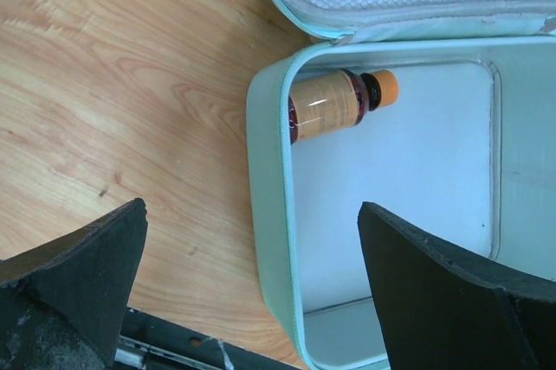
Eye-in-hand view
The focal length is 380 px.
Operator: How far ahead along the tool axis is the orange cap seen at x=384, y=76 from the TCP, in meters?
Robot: 0.150 m.
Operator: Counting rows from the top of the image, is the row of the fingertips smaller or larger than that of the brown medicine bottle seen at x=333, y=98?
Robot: Larger.
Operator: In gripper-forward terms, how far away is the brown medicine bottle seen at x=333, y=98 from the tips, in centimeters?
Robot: 12.1 cm.
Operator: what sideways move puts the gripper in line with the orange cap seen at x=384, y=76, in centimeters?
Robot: Right: 9.9 cm.
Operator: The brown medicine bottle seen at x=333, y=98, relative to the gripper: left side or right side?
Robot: Right.
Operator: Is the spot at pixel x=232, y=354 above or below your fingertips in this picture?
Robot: Below.
